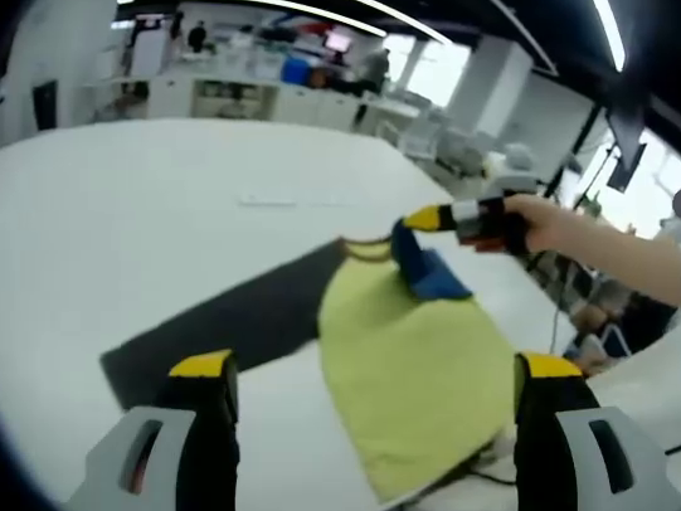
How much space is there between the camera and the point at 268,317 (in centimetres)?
35.6

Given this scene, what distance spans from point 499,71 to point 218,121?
4204 mm

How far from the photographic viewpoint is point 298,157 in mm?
778

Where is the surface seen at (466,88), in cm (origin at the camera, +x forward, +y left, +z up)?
(347.8, -203.2, 280.2)

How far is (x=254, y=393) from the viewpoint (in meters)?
0.271

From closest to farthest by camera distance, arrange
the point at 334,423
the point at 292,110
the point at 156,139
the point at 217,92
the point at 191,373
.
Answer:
the point at 191,373 < the point at 334,423 < the point at 156,139 < the point at 292,110 < the point at 217,92

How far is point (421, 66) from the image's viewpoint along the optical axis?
5190mm

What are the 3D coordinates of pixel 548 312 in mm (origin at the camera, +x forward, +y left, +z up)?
(542, -543, -162)

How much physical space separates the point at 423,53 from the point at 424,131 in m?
4.860

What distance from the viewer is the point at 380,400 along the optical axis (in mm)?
303

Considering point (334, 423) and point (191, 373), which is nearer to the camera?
point (191, 373)

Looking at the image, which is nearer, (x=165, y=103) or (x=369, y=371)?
(x=369, y=371)

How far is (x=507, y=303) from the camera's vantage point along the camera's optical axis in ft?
1.729

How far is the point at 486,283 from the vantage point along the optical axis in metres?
0.563

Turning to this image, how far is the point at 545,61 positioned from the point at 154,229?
5.231 m

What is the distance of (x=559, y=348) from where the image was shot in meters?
0.447

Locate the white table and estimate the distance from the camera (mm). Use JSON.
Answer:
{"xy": [149, 225], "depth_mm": 401}

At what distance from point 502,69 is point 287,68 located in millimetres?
3277

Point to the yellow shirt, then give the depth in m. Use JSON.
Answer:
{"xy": [407, 358], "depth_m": 0.363}
